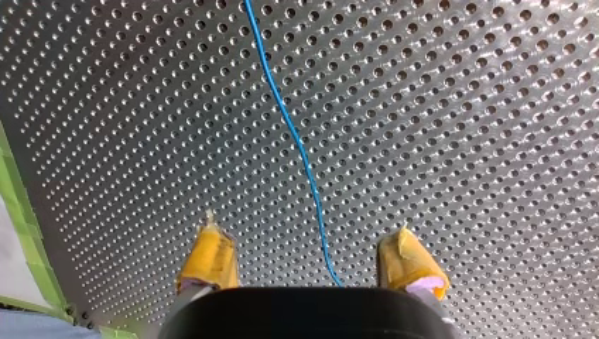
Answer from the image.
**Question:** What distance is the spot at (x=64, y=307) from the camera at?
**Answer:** It's 73 centimeters away.

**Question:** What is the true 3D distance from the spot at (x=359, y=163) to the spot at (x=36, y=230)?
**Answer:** Best guess: 48 centimeters.

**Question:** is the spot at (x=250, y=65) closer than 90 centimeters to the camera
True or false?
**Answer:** true

